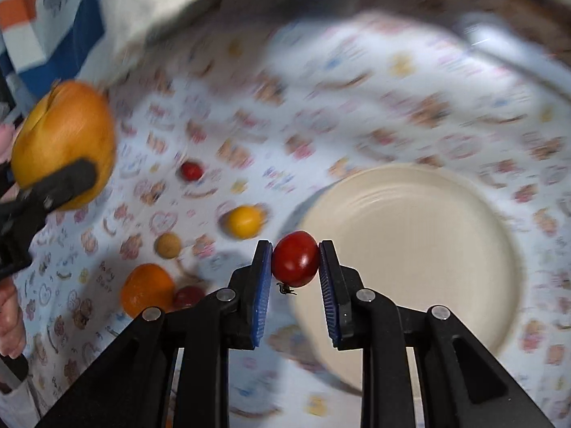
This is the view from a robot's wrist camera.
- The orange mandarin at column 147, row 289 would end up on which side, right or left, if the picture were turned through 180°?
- right
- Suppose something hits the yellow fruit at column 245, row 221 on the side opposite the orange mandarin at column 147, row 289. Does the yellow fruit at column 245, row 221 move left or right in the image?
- left
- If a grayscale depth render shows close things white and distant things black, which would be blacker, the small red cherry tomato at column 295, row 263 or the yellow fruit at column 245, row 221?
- the yellow fruit
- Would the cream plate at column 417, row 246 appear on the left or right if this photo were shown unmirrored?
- right
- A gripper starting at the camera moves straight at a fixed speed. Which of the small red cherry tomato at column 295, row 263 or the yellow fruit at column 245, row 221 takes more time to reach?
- the yellow fruit
